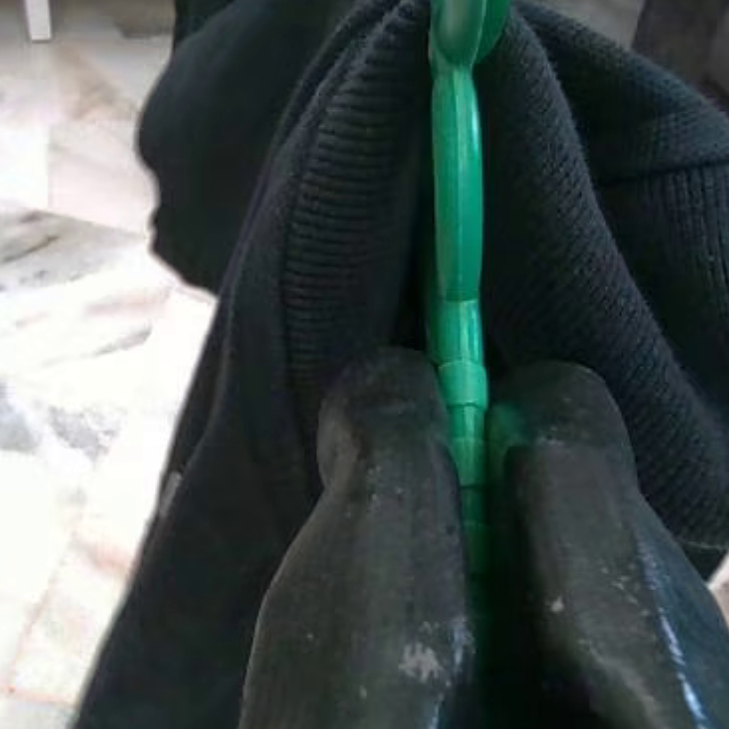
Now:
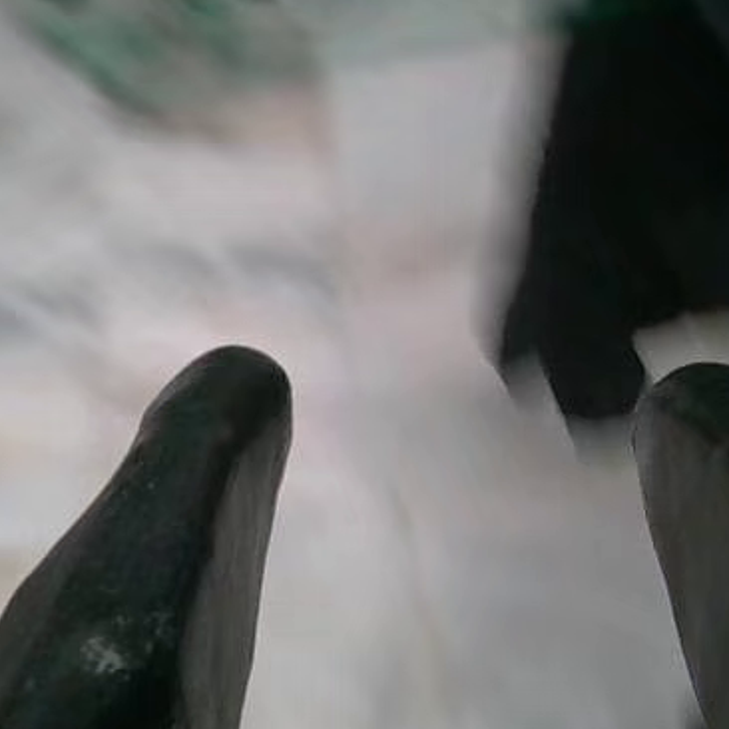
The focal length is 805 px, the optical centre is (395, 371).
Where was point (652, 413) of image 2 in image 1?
on the gripper
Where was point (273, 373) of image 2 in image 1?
on the gripper
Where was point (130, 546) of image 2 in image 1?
on the gripper
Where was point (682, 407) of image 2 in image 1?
on the gripper
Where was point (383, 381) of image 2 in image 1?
hidden
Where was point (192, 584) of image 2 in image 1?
on the gripper
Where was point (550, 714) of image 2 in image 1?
out of view
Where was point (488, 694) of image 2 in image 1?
out of view
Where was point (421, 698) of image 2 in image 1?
out of view
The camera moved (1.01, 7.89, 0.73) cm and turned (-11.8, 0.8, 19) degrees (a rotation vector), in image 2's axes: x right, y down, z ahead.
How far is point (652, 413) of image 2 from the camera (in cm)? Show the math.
In image 1: it moves with the camera, so can't triangulate
Depth by eye ≈ 9.7 cm
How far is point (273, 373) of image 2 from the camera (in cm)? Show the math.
In image 1: it moves with the camera, so can't triangulate
Depth by eye ≈ 10.0 cm
